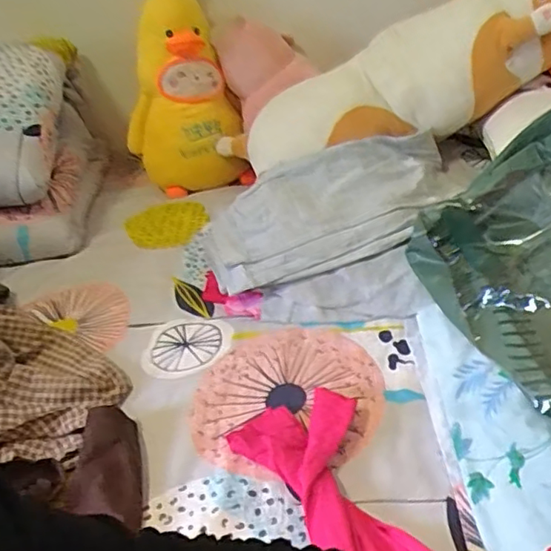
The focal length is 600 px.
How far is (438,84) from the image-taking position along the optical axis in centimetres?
102.7

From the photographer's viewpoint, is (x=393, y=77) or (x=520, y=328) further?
(x=393, y=77)

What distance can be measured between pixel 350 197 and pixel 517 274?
1.084ft

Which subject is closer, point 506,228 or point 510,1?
point 506,228

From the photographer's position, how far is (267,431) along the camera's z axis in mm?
782

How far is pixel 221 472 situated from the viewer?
771mm

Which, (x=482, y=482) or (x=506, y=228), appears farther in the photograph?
(x=506, y=228)

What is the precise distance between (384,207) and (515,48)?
37.4 centimetres

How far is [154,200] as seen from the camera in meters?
1.290

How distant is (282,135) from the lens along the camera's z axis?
3.739 feet

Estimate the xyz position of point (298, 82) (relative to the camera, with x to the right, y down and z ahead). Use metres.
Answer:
(0.045, -0.375, 1.149)

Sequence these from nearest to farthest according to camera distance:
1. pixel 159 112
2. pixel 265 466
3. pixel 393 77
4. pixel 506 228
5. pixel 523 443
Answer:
1. pixel 523 443
2. pixel 265 466
3. pixel 506 228
4. pixel 393 77
5. pixel 159 112

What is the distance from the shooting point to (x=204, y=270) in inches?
43.32

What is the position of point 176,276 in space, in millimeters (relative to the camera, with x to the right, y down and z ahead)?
(-177, 1, 1098)

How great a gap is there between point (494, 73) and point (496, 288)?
0.472 m

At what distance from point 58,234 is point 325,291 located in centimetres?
50.4

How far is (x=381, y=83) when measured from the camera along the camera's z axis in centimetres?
101.6

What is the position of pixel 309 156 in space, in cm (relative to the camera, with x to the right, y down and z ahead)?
(6.3, -21.9, 108.7)

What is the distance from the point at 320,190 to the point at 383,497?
1.718ft

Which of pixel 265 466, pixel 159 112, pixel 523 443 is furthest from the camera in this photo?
pixel 159 112

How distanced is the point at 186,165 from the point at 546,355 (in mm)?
828

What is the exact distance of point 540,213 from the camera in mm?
851

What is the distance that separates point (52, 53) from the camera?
127.5 centimetres
